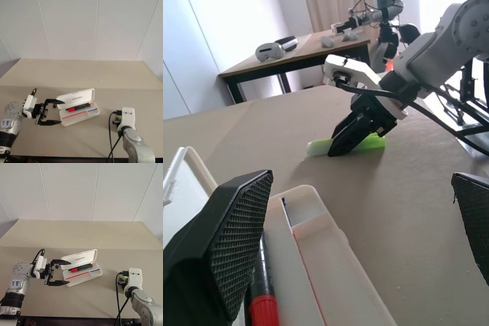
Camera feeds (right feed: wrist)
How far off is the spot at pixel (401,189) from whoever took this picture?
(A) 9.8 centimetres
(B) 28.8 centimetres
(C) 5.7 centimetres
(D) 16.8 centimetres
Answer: (B) 28.8 centimetres
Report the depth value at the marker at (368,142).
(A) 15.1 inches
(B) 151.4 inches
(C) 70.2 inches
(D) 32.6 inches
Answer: (A) 15.1 inches
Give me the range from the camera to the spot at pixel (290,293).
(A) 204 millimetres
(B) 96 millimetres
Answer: (A) 204 millimetres
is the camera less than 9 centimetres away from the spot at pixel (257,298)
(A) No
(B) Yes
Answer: (A) No
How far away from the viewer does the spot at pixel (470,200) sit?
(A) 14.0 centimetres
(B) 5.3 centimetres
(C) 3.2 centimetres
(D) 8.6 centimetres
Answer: (D) 8.6 centimetres
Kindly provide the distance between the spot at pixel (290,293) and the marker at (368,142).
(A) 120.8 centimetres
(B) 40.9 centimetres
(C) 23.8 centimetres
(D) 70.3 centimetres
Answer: (C) 23.8 centimetres
